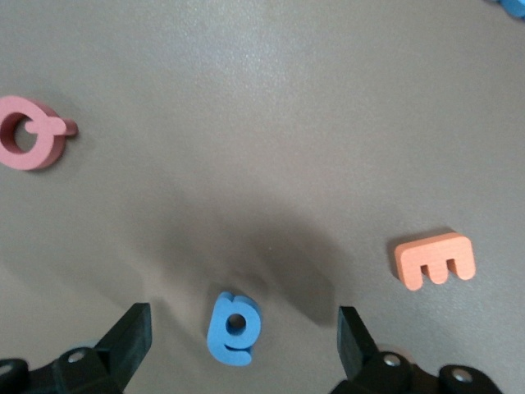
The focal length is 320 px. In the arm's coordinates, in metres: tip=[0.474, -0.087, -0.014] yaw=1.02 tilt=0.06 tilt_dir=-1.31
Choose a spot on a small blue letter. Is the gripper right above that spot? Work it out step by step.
Small blue letter: pixel (230, 342)
Where the gripper would land: (245, 320)
Gap right in the picture ~ -0.005 m
Gap up in the picture ~ -0.005 m
Picture right, in the arm's axes = (cos(yaw), sin(yaw)) = (cos(1.02), sin(1.02)) = (0.523, 0.852)
Picture up, in the arm's axes = (-sin(yaw), cos(yaw)) = (-0.852, 0.523)
Move = gap right * picture right + gap up * picture up = -0.005 * (0.523, 0.852) + (-0.005) * (-0.852, 0.523) = (0.002, -0.007) m
New position = tip + move = (0.474, -0.087) + (0.002, -0.007) = (0.476, -0.094) m
Length of the move = sqrt(0.002**2 + (-0.007)**2) = 0.007 m
Lined up (within 0.02 m)? 0.007 < 0.02, so yes
